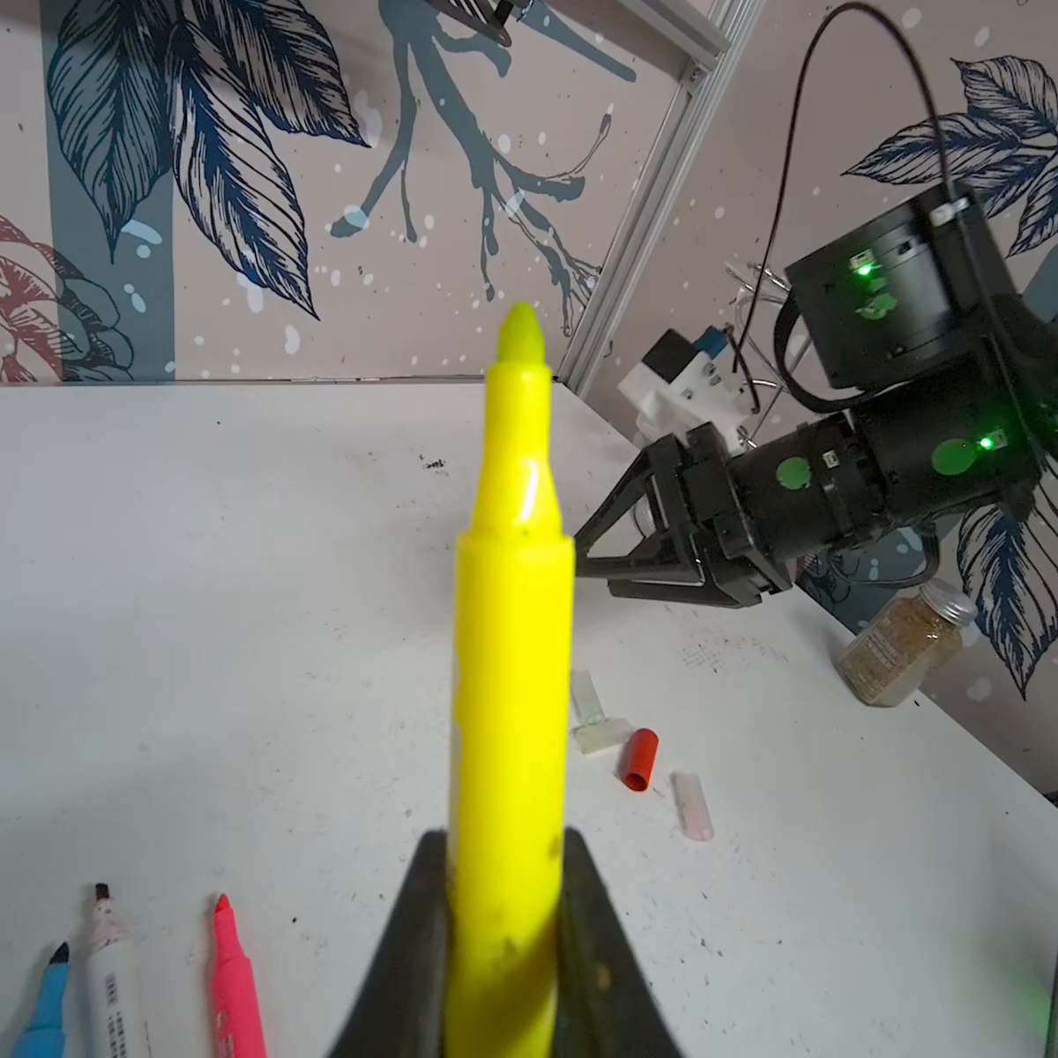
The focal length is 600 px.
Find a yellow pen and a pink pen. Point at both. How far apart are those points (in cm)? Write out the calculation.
Yellow pen: at (515, 575), depth ≈ 6.5 cm
Pink pen: at (233, 1001), depth ≈ 22.4 cm
Difference in the image plane ≈ 19.4 cm
Depth difference = 22.4 - 6.5 = 15.9 cm
Distance = √(difference in the image plane² + depth difference²) = √(19.4² + 15.9²) = 25.1 cm
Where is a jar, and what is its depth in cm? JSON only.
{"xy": [909, 637], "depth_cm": 51.7}
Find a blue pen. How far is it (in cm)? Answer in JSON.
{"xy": [45, 1019], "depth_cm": 20.3}
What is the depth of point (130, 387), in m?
0.498
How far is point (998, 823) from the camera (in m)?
0.490
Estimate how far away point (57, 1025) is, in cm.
20.4
